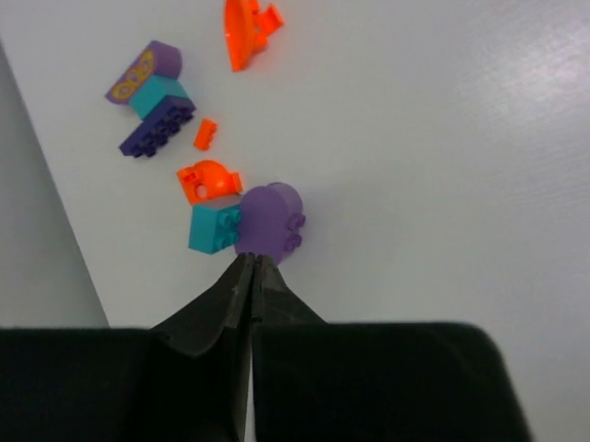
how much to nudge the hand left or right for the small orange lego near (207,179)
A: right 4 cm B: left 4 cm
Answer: B: left 4 cm
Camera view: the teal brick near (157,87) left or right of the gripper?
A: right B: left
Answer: B: left
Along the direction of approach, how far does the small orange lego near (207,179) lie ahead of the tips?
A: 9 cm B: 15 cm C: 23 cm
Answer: B: 15 cm
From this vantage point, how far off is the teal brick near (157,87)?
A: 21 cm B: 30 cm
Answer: B: 30 cm
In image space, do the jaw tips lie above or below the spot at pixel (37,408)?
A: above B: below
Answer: A: above
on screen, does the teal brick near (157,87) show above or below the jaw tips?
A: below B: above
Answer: B: above
